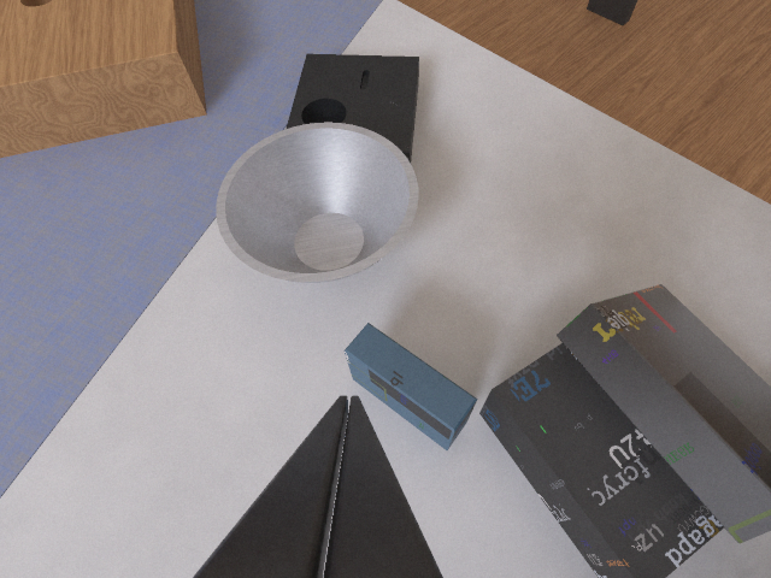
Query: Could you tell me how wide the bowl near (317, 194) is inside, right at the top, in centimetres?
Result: 8
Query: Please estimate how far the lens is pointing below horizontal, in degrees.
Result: 61
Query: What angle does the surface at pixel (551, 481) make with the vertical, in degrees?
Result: 0
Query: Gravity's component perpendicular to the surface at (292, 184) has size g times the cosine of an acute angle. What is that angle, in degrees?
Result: 56
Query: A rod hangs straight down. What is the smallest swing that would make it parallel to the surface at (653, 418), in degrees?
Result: 37
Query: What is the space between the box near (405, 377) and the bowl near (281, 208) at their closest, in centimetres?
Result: 2
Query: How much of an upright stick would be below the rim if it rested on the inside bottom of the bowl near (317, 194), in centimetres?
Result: 4
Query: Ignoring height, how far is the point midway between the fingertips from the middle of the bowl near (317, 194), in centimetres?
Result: 11
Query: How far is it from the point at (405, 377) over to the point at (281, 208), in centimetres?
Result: 12
